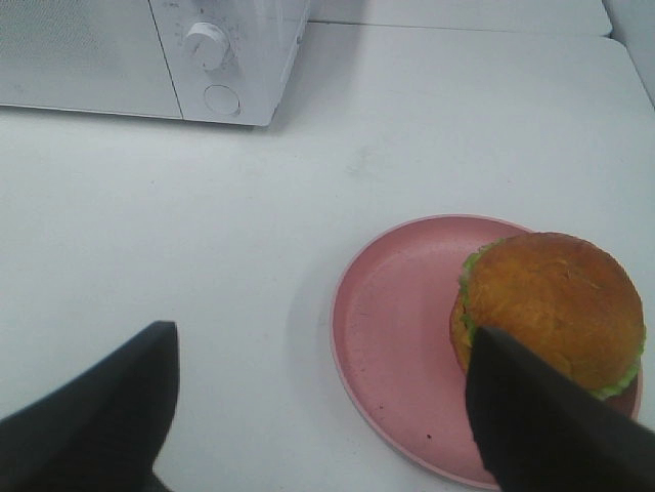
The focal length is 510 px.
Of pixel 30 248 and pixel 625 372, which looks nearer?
pixel 625 372

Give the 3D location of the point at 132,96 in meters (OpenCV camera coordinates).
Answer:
(-0.190, -0.126, 0.503)

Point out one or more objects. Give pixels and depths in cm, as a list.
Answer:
- burger (552, 309): 26.2 cm
- pink plate (394, 328): 37.9 cm

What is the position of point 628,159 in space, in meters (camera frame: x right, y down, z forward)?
(0.280, -0.062, 0.481)

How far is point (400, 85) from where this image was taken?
0.57 metres

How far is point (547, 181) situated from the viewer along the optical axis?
467 mm

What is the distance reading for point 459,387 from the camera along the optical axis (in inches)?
13.73

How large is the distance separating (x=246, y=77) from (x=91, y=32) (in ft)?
0.45

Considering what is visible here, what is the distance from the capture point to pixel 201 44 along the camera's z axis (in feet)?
1.43

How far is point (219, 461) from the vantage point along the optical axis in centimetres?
32.8

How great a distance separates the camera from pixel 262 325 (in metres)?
0.39

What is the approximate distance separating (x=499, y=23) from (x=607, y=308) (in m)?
0.49

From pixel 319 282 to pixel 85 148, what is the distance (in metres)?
0.30

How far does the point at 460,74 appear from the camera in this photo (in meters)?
0.58

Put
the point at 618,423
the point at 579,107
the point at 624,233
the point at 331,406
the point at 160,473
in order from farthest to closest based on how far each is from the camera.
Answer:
the point at 579,107 → the point at 624,233 → the point at 331,406 → the point at 160,473 → the point at 618,423

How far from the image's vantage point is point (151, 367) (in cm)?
9.9

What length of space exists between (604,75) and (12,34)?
1.949 ft

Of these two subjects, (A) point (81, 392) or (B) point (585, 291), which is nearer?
(A) point (81, 392)
